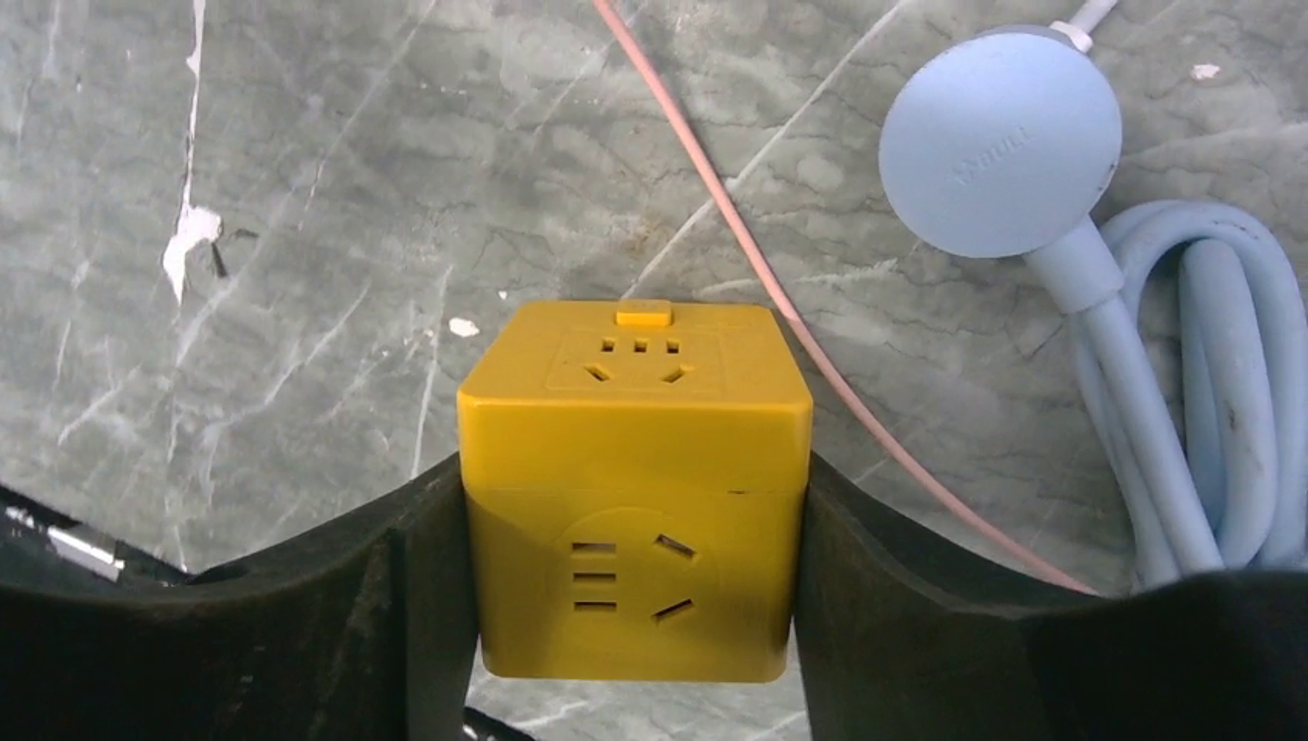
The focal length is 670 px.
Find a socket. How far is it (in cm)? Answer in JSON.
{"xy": [637, 402], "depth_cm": 10.4}
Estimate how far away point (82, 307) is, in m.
0.20
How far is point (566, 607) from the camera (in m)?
0.12
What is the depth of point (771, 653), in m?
0.10
